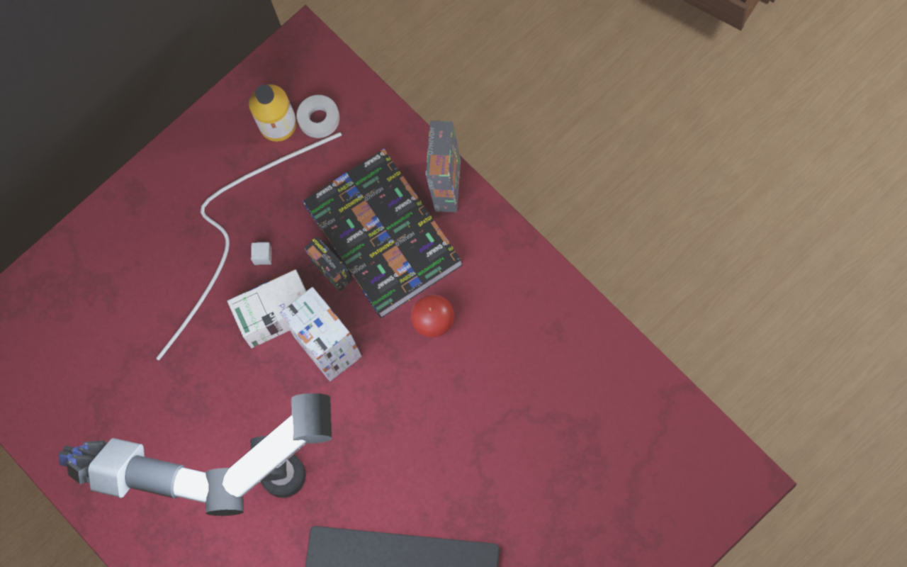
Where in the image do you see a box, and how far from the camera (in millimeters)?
(321, 334), 2886 millimeters

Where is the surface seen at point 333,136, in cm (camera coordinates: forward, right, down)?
(314.1, -20.4, -25.0)

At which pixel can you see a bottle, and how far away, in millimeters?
(273,112), 3053 millimeters

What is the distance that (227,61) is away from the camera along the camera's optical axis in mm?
3556

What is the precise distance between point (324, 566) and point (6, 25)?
38.93 inches

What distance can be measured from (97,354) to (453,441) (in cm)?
61.2

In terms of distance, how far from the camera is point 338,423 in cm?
300.4

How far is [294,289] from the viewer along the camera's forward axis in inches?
117.93

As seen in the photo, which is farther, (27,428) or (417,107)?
(417,107)

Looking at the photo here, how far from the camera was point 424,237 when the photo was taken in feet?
10.013

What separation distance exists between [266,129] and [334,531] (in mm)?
684

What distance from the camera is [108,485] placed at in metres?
2.682

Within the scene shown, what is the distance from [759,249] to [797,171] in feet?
0.632

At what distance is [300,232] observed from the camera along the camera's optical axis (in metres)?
3.102

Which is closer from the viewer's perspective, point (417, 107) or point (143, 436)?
point (143, 436)

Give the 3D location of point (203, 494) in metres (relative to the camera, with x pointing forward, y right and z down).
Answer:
(2.654, -0.359, 0.303)

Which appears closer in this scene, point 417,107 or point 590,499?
point 590,499

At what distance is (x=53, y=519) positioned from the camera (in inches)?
149.46

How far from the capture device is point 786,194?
3.877 metres
